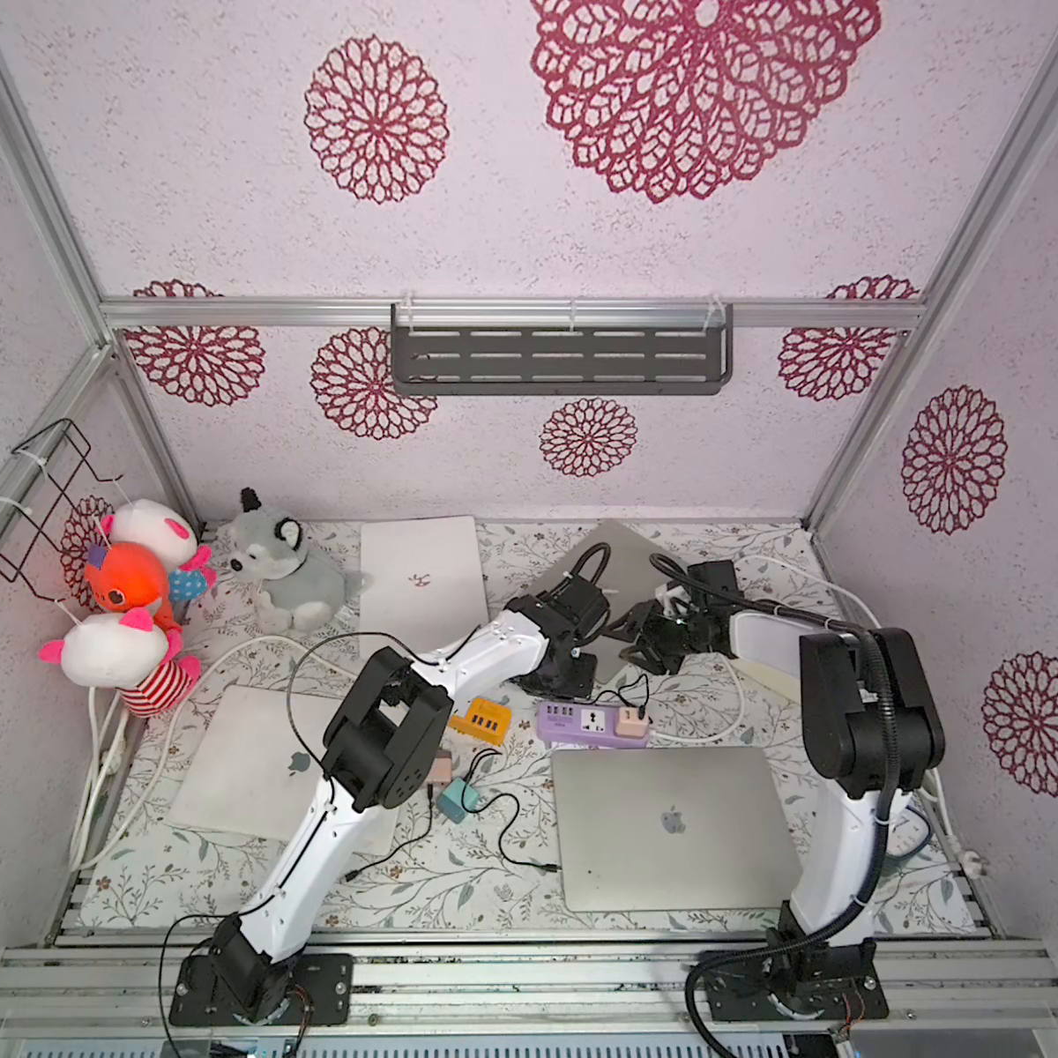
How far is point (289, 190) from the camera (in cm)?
83.4
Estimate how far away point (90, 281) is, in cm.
89.4
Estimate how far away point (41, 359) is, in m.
0.85
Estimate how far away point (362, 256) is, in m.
0.90
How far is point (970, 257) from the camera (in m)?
0.87
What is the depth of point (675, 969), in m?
0.80
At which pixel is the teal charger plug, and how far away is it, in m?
(459, 800), 0.866 m
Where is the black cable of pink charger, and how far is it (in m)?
(430, 792), 0.901 m
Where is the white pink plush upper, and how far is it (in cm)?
(154, 526), 95.6 cm
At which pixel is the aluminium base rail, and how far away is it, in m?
(31, 988), 0.770 m
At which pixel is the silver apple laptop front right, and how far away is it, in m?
(641, 829), 0.865 m
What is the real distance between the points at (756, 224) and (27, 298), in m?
0.94
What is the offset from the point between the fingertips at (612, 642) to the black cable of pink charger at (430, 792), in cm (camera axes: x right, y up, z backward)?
-27.6, -19.5, 13.1
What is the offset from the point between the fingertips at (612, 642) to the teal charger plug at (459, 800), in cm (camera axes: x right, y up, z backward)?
-23.6, -19.4, 16.6
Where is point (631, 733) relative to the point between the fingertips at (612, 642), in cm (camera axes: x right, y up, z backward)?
0.5, -12.0, 10.8
